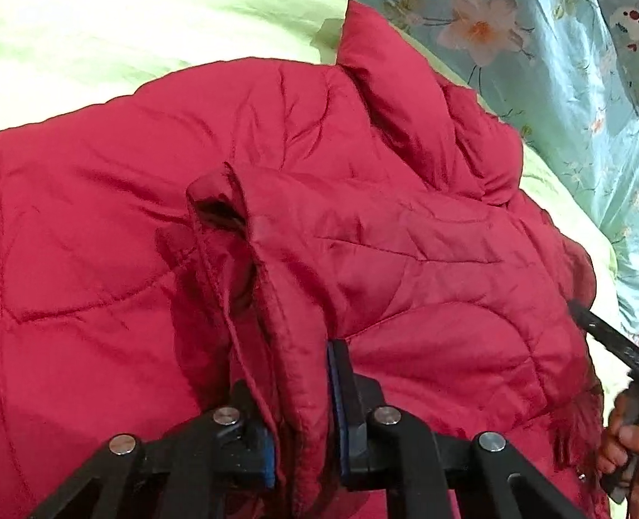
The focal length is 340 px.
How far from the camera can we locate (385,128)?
0.237m

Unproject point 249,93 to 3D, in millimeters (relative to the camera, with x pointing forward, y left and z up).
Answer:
(172, 38, 92)

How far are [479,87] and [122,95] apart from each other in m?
0.407

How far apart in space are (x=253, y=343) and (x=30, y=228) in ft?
0.281

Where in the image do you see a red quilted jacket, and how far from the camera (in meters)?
(43, 258), 0.084 meters

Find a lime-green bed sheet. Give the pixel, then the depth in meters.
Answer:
(71, 35), 0.139 meters

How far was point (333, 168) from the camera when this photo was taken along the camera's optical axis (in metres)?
0.188

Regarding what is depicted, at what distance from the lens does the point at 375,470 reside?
65 mm

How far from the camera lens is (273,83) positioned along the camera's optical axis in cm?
18.4

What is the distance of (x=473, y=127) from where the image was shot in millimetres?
283

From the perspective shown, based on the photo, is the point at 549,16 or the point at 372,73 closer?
the point at 372,73

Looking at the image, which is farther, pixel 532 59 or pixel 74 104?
pixel 532 59

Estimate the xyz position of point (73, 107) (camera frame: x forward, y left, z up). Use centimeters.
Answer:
(13.8, 13.3, 8.3)

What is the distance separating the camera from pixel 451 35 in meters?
0.305

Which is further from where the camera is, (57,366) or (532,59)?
(532,59)

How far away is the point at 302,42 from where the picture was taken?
0.253m

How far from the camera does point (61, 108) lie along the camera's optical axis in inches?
5.24

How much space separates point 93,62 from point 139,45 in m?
0.034

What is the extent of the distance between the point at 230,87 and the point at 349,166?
83 mm
